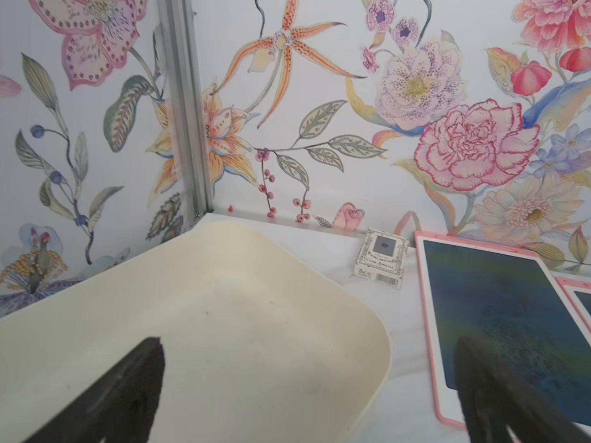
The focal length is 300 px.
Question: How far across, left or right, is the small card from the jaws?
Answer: Right 10 cm.

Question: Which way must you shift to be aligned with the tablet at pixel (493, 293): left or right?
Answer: Right.

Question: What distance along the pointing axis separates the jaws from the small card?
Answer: About 27 cm.

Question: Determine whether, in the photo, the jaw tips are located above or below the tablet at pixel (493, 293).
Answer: Below.

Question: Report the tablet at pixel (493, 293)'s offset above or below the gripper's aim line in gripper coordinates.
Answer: Down 21 cm.

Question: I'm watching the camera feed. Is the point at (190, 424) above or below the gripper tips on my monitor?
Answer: Below.

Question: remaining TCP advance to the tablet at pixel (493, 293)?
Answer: About 23 cm.

